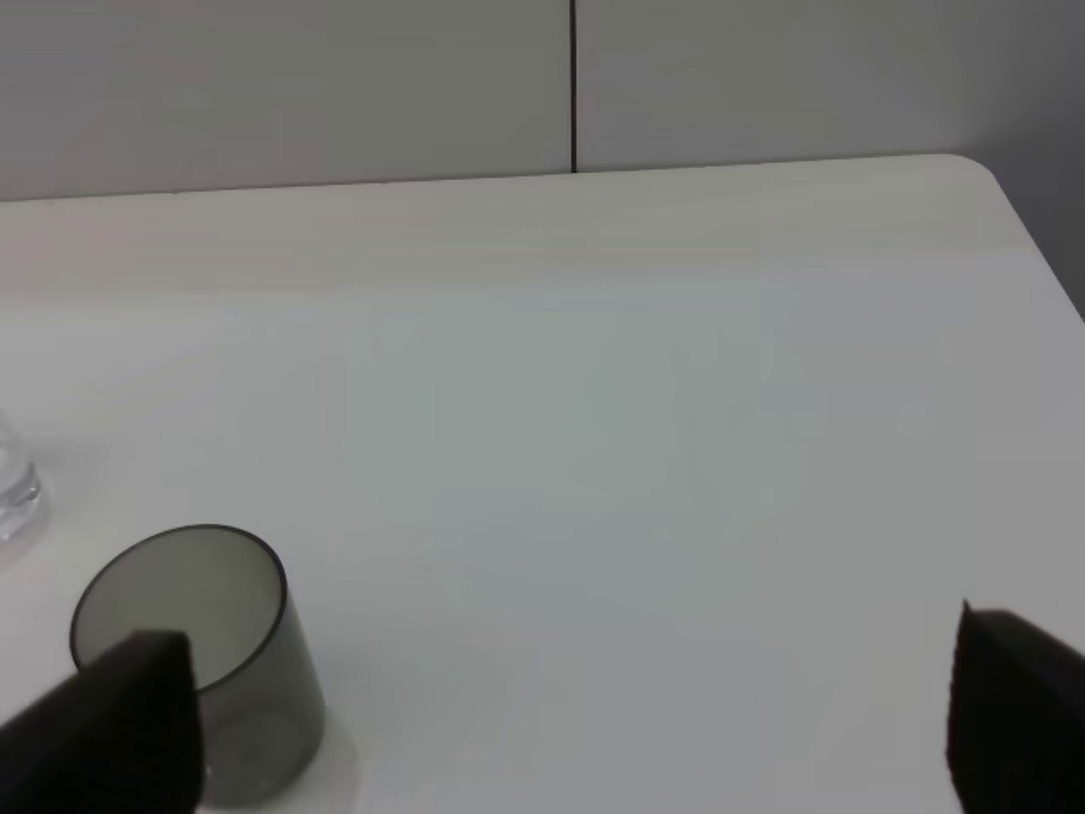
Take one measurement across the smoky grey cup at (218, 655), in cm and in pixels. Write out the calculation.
True size ≈ 10.6 cm
Edge pixels: (123, 551), (312, 758)
Size in the image = √((312 − 123)² + (758 − 551)²) = 280 px
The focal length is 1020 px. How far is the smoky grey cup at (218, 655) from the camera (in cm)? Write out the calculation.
Depth = focal length × true size ÷ size in the image = 1020 × 10.6 ÷ 280 = 38.6 cm
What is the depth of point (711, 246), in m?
0.63
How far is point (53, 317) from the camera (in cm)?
60.9
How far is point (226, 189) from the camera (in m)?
0.71
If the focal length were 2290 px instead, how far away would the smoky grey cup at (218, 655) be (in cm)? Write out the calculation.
Depth = focal length × true size ÷ size in the image = 2290 × 10.6 ÷ 280 = 86.7 cm
